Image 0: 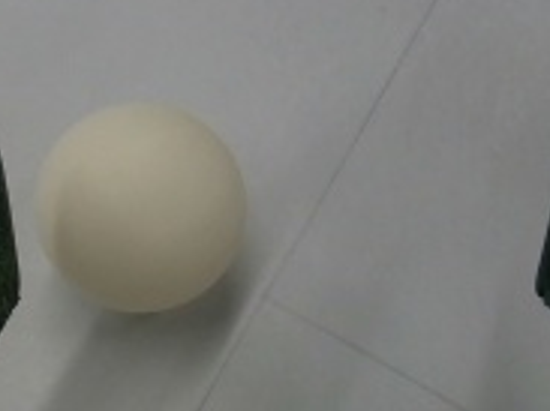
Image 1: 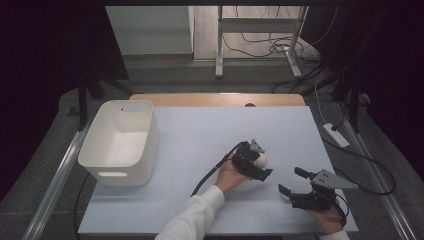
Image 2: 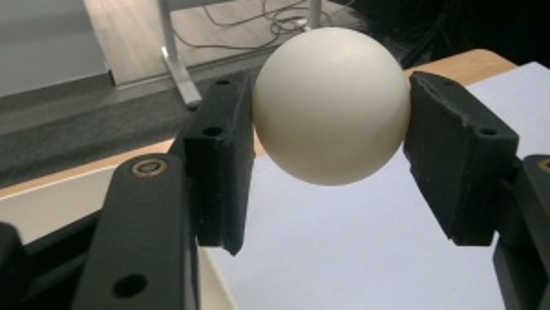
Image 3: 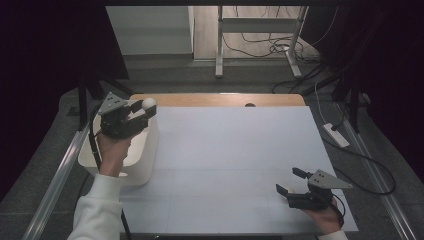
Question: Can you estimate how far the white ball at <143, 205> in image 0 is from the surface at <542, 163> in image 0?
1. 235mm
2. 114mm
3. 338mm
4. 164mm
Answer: 2. 114mm

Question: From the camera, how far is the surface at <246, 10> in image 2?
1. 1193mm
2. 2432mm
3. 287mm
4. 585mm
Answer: 2. 2432mm

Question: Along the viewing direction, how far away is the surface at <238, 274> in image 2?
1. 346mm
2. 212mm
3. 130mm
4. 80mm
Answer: 1. 346mm

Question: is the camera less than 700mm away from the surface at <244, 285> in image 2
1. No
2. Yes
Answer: 2. Yes

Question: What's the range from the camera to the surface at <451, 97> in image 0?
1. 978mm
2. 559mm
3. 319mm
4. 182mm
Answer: 4. 182mm

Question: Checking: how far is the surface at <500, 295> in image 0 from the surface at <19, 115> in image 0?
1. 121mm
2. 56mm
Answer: 1. 121mm

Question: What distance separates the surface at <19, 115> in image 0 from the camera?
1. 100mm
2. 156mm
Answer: 2. 156mm

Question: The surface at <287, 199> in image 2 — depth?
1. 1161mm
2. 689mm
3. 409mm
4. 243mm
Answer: 3. 409mm

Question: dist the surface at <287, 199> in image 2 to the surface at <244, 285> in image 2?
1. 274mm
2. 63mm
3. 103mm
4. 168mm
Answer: 3. 103mm

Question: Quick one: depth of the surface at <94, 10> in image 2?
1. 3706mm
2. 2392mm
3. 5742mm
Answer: 2. 2392mm

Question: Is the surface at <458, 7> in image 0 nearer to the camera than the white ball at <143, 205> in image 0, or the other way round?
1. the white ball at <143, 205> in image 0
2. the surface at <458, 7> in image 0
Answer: 1. the white ball at <143, 205> in image 0

